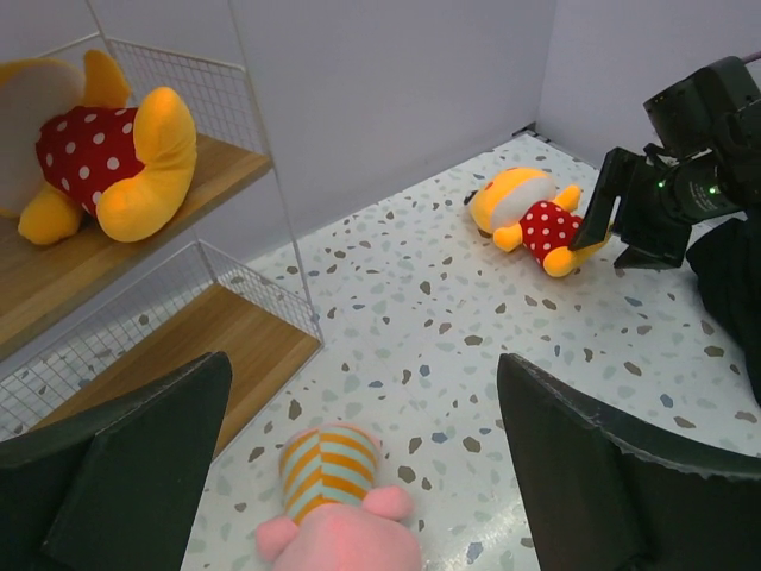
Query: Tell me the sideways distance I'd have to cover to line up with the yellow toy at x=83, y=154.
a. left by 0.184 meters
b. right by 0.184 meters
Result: a. left by 0.184 meters
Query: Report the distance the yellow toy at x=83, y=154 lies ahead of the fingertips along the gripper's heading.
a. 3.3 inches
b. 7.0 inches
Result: b. 7.0 inches
